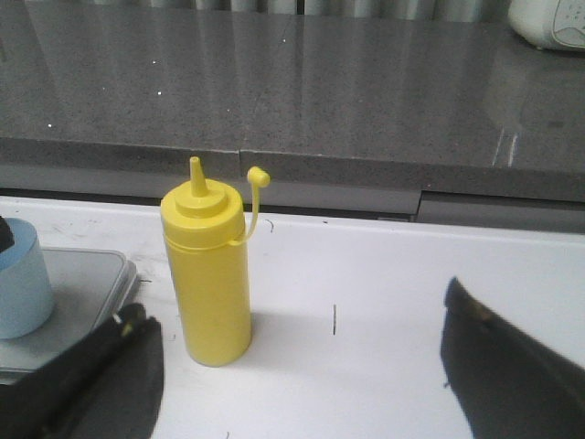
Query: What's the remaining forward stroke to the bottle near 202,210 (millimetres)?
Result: Approx. 195 mm
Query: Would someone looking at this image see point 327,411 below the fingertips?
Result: Yes
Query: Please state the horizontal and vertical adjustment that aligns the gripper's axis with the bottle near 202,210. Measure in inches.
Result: 2.6 in left; 1.6 in down
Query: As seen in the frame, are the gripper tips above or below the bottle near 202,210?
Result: Below
